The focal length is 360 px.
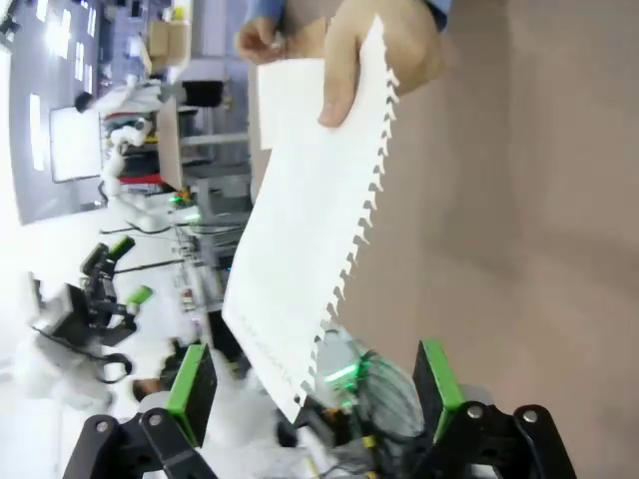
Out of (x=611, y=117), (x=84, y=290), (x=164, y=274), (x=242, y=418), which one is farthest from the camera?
(x=164, y=274)

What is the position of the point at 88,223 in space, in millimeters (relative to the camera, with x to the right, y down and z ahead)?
(-2417, -250, 3260)

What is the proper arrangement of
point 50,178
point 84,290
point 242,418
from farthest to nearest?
point 50,178 > point 242,418 > point 84,290

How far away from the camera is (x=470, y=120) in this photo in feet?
1.03

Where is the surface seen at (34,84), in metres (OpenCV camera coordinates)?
(-3.485, -1.988, 3.108)

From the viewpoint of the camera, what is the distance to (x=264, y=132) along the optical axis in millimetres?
742

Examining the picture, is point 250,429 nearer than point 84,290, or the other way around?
point 84,290

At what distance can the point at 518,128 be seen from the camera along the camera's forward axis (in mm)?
271

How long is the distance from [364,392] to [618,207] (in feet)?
2.37

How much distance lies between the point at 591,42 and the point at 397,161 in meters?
0.26

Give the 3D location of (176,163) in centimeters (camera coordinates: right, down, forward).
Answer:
(-88.0, -51.5, 207.3)

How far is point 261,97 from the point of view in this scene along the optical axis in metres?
0.73

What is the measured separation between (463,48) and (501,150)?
0.11 meters

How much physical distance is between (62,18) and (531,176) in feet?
19.16

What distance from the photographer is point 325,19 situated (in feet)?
1.57

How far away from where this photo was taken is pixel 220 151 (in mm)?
4275

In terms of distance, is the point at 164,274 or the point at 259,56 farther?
the point at 164,274

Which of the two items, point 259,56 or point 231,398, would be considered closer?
point 259,56

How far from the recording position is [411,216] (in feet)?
1.35

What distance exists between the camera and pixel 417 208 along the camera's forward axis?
15.84 inches

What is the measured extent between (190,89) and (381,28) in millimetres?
3781

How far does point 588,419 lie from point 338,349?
0.66 m

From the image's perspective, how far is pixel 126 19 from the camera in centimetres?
427.6
